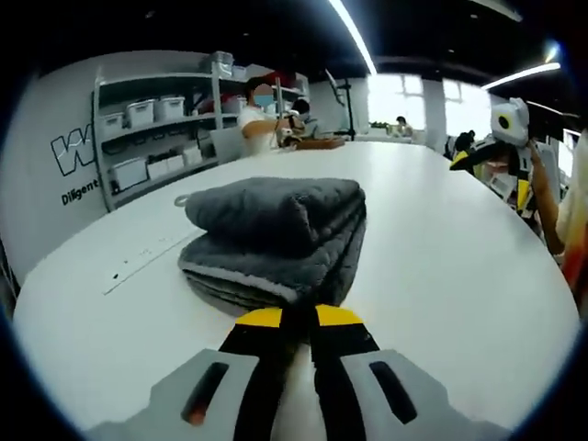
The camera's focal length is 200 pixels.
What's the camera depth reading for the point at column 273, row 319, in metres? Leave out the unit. 0.09
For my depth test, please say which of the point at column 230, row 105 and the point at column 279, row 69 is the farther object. point at column 279, row 69
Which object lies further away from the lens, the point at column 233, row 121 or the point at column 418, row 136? point at column 418, row 136
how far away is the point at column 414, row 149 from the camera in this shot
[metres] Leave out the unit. 1.07
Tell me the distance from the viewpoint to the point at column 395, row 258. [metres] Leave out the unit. 0.17
